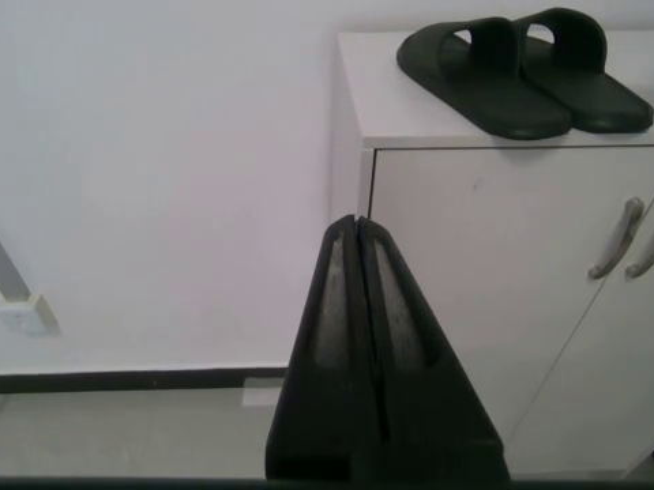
- i need the depth for the spot at (559, 214)
Give it in millimetres.
- 364 mm
- The spot at (436, 64) nearer to the lens than the spot at (53, 48)? (Y/N)
- Y
- Could you estimate how far the spot at (631, 134) is from the camera (millimetres)?
- 324 mm
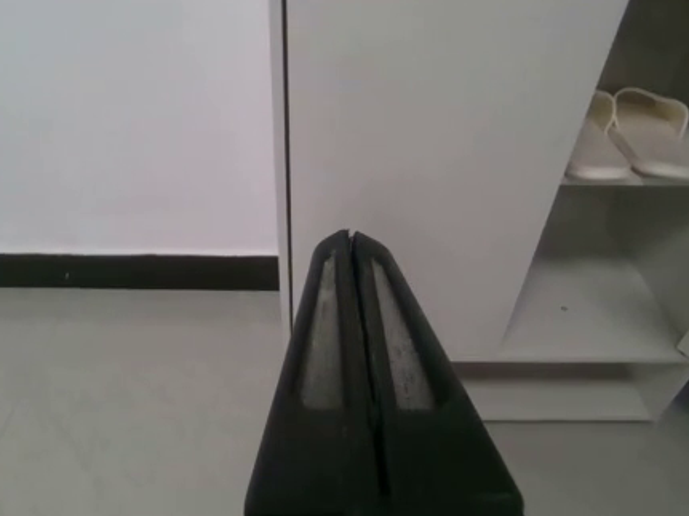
- i need the depth for the spot at (688, 127)
Give it in millimetres.
- 598 mm
- The spot at (489, 190) nearer to the lens than the spot at (32, 278)? (Y/N)
- Y
- Could you estimate how far the spot at (553, 269) is from the camera (millimetres)?
- 697 mm
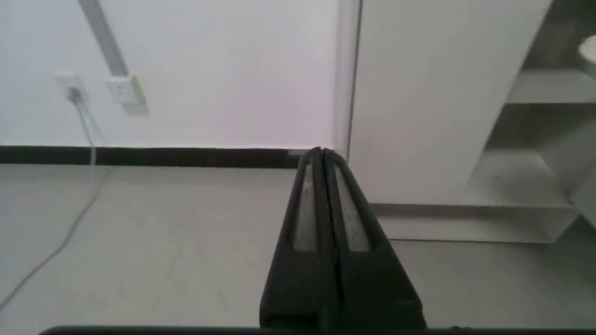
- i need the depth for the spot at (548, 276)
Give it in millimetres.
- 630 mm
- The spot at (415, 122) nearer to the lens than the spot at (276, 156)? (Y/N)
- Y
- Could you estimate how far the spot at (138, 202) is from the camera (millimetres)?
- 795 mm
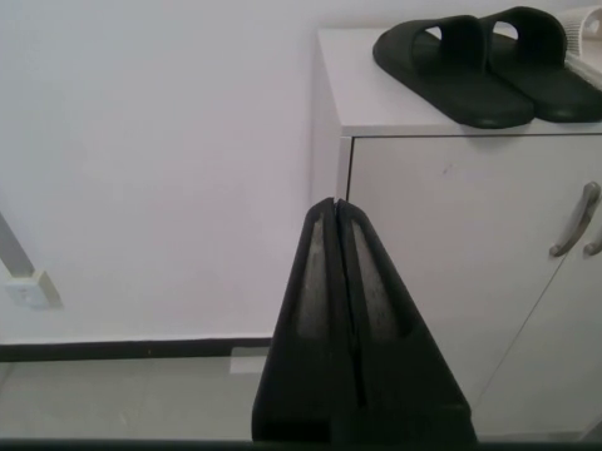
- i need the depth for the spot at (107, 124)
Give it in millimetres.
- 567 mm
- The spot at (521, 323) nearer to the lens than the spot at (265, 211)? (Y/N)
- Y
- Could you estimate how far the spot at (159, 171) is from the camera (millimetres)?
- 618 mm
